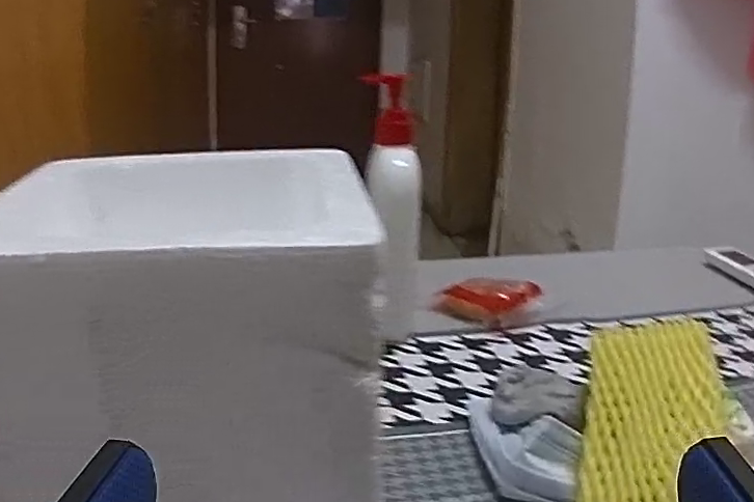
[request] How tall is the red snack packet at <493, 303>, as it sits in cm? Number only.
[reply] 3
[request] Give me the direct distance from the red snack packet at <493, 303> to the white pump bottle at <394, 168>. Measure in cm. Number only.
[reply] 14
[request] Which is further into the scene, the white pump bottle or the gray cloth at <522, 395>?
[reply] white pump bottle
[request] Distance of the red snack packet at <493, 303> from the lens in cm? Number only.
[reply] 51
